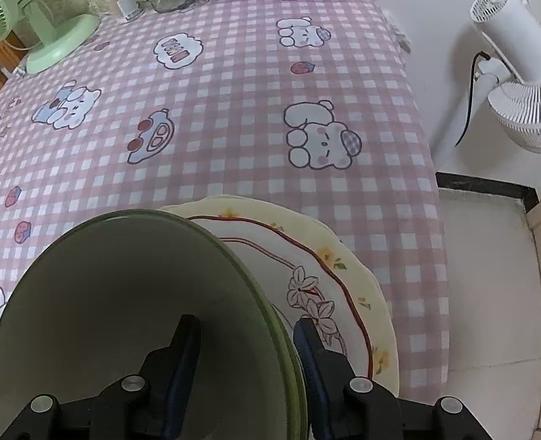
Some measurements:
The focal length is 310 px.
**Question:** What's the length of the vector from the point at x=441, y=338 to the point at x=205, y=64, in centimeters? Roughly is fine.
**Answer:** About 35 cm.

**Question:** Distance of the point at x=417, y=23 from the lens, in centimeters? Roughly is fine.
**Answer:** Somewhere near 47 cm.

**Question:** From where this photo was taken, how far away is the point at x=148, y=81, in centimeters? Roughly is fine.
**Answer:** Around 32 cm.

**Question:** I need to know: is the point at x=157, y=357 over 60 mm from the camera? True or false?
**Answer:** True

